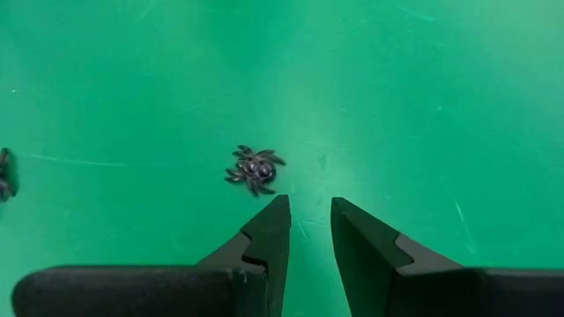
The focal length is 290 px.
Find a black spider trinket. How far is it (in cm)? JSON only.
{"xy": [255, 167], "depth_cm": 16.2}
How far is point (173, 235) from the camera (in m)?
0.150
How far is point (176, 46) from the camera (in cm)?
18.6
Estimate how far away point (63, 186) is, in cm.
15.7
